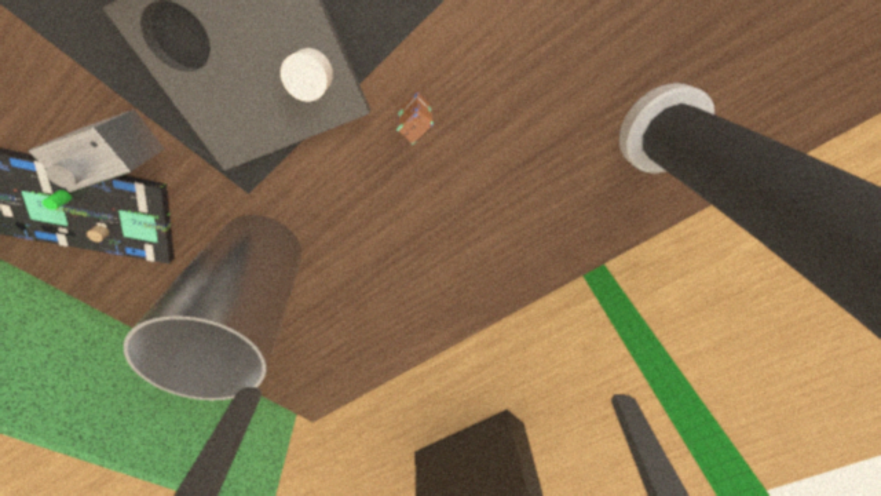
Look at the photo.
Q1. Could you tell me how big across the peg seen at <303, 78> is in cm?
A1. 3.7

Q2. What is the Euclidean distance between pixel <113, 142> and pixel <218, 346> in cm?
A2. 21.2

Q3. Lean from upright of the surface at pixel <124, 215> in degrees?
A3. 90

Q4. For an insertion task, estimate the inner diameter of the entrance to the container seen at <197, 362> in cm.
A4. 10.4

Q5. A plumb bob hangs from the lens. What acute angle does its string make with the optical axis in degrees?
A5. 35

